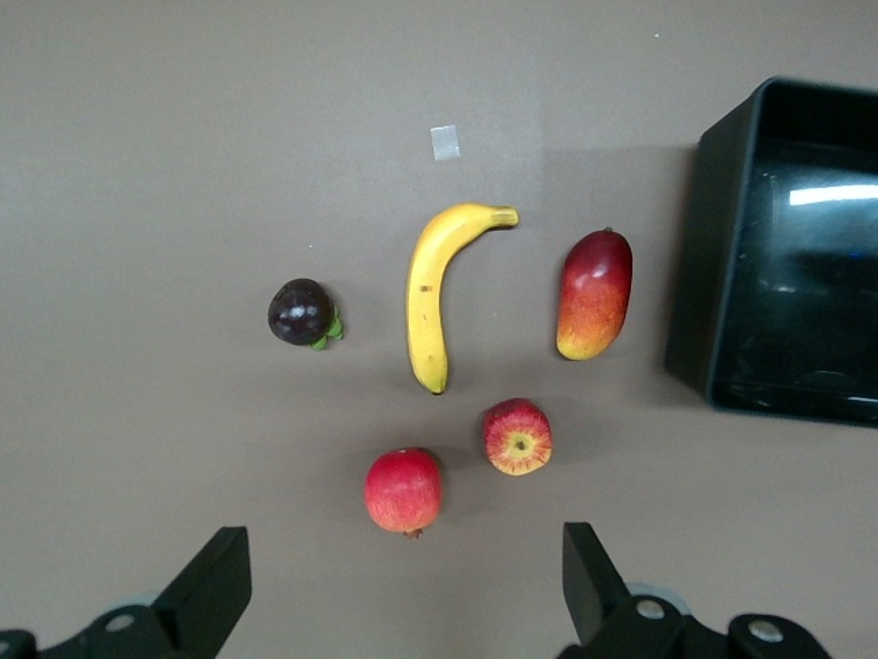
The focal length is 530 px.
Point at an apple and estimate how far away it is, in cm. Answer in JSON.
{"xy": [516, 431], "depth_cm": 48.3}
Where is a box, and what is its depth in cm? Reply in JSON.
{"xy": [773, 332], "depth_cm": 51.5}
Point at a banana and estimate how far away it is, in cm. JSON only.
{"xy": [458, 225], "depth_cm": 47.9}
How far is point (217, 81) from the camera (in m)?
0.494
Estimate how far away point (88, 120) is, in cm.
50.2
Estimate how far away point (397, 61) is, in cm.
48.7
